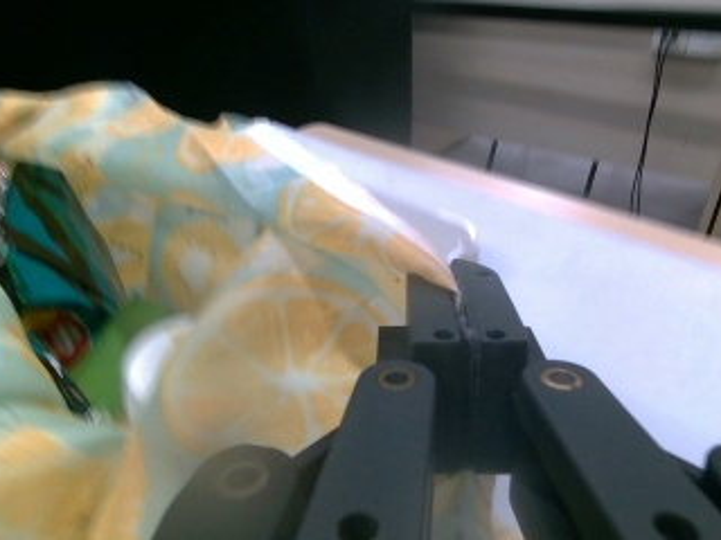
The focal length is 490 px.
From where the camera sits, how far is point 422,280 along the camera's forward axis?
4.41 inches

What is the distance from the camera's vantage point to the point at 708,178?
4.089ft

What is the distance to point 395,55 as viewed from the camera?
55.06 inches

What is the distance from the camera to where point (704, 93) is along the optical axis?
3.781 ft

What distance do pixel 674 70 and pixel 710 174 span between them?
0.985 feet

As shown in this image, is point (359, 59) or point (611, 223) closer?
point (611, 223)

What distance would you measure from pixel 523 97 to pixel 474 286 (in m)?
1.568

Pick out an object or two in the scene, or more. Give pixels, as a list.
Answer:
- teal packet (52, 246)

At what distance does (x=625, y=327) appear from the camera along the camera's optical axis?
327 millimetres

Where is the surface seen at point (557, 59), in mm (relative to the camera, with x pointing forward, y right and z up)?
(1353, 566, 605)

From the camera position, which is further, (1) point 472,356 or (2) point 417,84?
(2) point 417,84

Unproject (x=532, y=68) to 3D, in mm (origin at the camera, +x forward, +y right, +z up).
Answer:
(1424, 518, 606)

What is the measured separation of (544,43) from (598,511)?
1.561 meters

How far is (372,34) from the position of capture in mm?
1325

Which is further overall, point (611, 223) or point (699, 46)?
point (699, 46)

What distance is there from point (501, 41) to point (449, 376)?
5.245ft

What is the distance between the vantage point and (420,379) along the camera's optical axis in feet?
0.229

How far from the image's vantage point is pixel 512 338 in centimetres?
8.0
